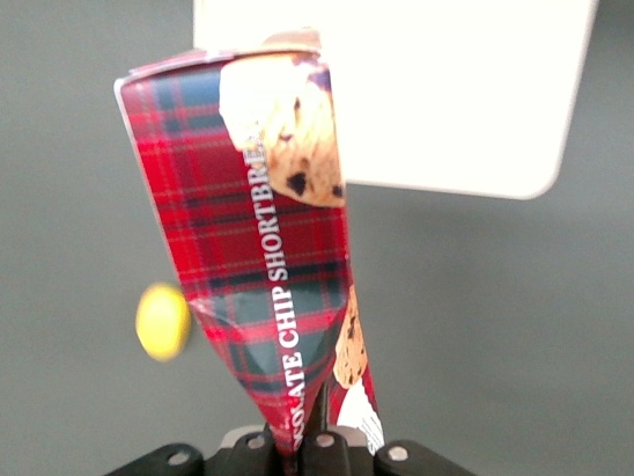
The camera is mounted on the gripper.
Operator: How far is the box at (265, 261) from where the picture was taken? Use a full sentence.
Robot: From where the picture was taken, the box at (265, 261) is about 10.5 centimetres away.
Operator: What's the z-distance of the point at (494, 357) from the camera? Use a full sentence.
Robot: In camera coordinates, the point at (494, 357) has a depth of 53.5 centimetres.
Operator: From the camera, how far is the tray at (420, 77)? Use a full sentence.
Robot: The camera is separated from the tray at (420, 77) by 46.0 centimetres.
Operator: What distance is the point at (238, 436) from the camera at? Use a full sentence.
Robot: From the lens, the point at (238, 436) is about 12.2 centimetres away.
